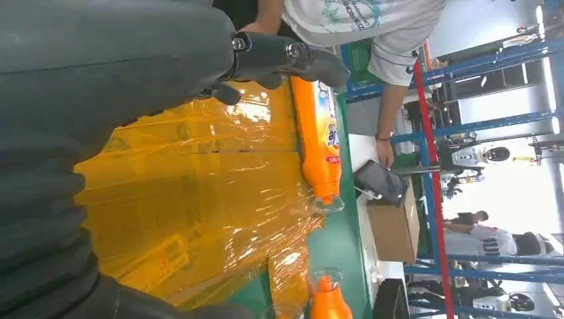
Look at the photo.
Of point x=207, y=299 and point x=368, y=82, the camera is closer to point x=207, y=299.
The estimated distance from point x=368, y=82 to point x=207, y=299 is 8.1 ft.
